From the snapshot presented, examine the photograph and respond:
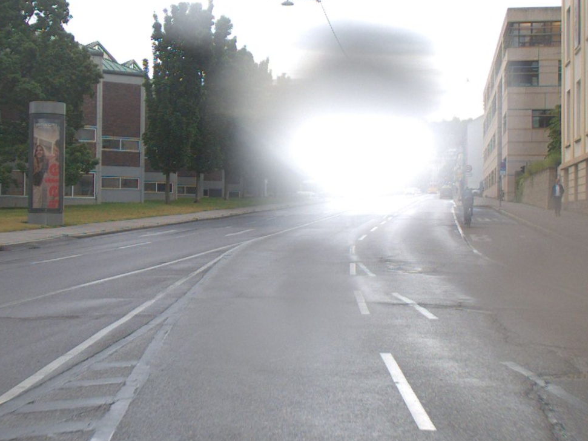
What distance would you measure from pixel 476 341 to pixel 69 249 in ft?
61.8

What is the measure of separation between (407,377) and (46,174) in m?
32.8

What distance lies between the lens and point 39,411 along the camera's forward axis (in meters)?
6.67

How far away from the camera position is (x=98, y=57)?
216ft

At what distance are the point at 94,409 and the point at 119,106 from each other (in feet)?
228

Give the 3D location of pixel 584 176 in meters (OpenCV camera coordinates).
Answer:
(15.40, -2.24, 52.56)

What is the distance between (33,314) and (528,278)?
8.87m

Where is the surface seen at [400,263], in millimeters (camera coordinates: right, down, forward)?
(2200, 845, 20352)

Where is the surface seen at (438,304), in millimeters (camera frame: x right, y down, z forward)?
(1922, 1062, 13139)

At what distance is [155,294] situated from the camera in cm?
1459

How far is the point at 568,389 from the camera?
774 cm

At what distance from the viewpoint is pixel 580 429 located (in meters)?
6.61

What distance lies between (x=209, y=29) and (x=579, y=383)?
241 feet

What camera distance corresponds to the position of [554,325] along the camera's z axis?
11298 millimetres

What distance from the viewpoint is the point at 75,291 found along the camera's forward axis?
15541 mm

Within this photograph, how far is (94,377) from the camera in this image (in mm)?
8093

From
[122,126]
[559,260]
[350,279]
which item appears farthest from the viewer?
[122,126]

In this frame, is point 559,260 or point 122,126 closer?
point 559,260

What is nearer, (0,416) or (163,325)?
(0,416)

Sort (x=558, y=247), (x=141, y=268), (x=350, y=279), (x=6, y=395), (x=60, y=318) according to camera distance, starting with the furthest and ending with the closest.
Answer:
1. (x=558, y=247)
2. (x=141, y=268)
3. (x=350, y=279)
4. (x=60, y=318)
5. (x=6, y=395)

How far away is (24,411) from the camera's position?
6696 mm

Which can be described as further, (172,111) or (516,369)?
(172,111)

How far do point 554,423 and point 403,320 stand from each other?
15.7 ft
